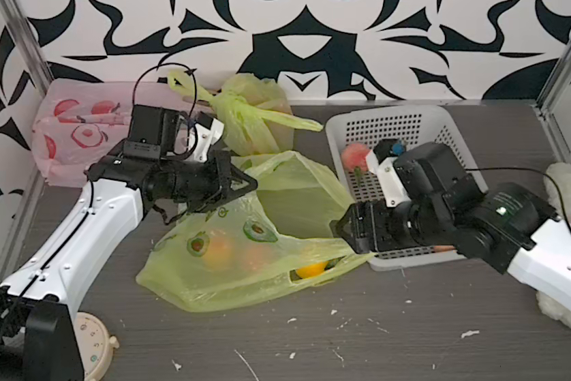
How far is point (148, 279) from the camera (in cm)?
90.0
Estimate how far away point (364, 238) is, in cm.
67.9
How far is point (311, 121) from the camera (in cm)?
97.9
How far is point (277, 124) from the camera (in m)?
1.008
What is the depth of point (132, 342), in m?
0.876
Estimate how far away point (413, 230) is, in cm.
62.8
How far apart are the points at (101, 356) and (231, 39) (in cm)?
68.1
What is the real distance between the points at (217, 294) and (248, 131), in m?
0.325
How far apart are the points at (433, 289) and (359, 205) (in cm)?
36.4
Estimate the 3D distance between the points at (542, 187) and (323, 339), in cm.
51.5
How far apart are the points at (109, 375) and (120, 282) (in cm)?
15.6
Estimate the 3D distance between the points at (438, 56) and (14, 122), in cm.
94.5
